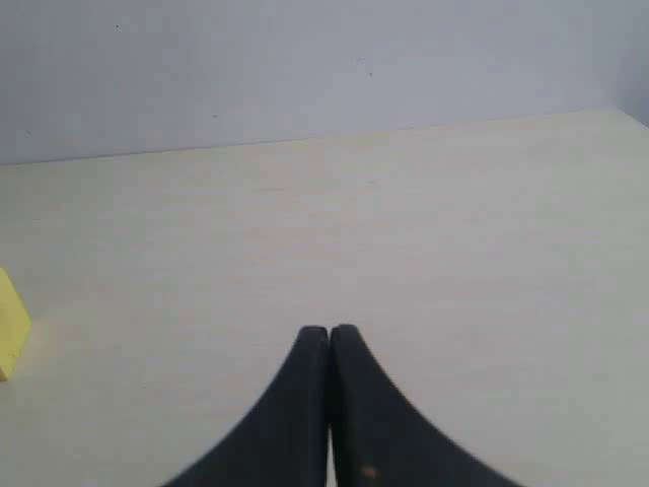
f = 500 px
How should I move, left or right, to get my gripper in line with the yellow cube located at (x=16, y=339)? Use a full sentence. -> The side of the gripper that the yellow cube located at (x=16, y=339) is on is the left.
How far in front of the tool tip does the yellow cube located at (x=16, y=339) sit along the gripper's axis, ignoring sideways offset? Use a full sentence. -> In the pointing direction, the distance still to close between the jaws and the yellow cube located at (x=16, y=339) is 9.3 inches.
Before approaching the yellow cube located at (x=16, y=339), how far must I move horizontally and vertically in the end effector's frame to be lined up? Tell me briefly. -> You'd move 9.2 inches left and 5.7 inches down.
